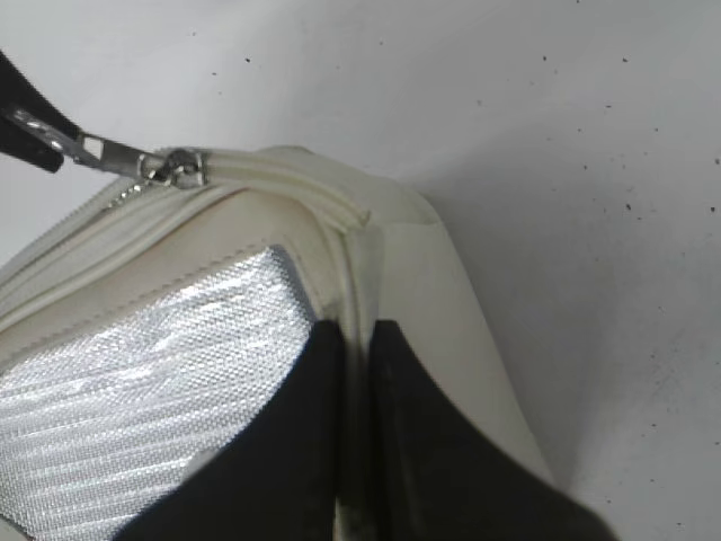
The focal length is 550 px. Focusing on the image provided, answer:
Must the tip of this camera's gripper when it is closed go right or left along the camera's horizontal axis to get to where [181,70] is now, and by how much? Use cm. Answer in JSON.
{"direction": "left", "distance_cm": 9.0}

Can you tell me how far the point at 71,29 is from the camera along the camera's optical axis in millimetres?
297

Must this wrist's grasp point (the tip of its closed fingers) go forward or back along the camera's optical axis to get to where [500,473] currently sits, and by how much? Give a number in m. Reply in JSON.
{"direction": "back", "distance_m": 0.055}

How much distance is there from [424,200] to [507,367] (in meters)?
0.084

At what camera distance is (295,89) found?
0.267 meters

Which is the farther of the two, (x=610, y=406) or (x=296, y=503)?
(x=610, y=406)

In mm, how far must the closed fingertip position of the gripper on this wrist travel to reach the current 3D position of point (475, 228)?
141

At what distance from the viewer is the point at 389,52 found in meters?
0.254

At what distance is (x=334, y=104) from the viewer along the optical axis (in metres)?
0.262

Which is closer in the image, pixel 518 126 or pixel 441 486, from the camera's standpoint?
pixel 441 486

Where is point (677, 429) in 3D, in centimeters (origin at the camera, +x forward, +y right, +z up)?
(23.0, 13.0, -7.4)

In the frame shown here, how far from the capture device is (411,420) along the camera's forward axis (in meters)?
0.080

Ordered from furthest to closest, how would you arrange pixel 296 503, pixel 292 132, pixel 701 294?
pixel 292 132, pixel 701 294, pixel 296 503

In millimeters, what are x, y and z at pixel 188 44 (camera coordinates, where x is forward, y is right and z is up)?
(280, -88, 103)

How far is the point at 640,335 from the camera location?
0.232m

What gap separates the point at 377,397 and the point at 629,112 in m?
0.192

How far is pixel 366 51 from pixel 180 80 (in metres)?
0.098

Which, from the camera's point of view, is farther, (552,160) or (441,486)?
(552,160)

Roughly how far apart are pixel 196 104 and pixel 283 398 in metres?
0.228

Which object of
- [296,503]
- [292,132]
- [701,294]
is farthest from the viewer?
[292,132]

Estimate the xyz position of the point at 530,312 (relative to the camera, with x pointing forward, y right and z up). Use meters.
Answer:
(0.244, 0.073, -0.028)

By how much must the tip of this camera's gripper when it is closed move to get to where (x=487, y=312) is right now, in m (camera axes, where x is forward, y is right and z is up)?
(0.127, 0.057, -0.003)

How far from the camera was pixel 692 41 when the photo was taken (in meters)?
0.223

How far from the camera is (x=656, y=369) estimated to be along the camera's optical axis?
231 millimetres

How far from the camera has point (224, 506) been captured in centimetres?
6.0

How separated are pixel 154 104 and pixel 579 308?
22.9 cm

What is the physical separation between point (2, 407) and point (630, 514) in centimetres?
24.3
